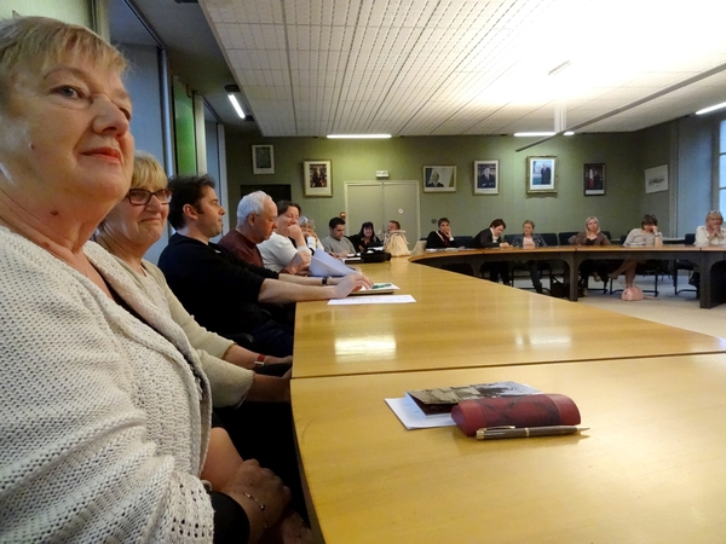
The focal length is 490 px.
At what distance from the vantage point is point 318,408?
859 millimetres

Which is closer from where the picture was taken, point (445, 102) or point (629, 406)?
point (629, 406)

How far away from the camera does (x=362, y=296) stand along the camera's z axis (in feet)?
7.52

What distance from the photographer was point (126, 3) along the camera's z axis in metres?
4.56

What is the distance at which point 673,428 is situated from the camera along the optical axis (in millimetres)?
730

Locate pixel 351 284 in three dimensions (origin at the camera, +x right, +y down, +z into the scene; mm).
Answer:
(-53, 58, 2268)

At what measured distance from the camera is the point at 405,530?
510 millimetres

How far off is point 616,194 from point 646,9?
22.9 feet

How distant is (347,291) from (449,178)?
855cm

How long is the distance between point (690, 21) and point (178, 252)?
17.2ft

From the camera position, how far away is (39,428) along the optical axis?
523mm

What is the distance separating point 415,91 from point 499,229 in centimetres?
268

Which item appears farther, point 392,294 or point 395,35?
point 395,35

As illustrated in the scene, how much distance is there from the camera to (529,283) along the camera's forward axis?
385 inches

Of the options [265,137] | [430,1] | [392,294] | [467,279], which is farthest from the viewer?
[265,137]

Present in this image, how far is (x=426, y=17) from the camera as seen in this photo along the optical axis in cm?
434

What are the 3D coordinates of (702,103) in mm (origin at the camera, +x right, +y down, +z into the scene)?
(5572, -2771, 8094)

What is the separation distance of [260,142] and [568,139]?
21.3 ft

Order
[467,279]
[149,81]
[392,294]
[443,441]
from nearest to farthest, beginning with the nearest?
[443,441]
[392,294]
[467,279]
[149,81]

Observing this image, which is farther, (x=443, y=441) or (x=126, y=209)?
(x=126, y=209)

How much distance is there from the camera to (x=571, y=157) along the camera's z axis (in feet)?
34.7

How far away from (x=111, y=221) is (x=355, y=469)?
1.29 meters

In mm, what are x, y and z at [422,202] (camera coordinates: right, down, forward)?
(1263, -1468, 10398)
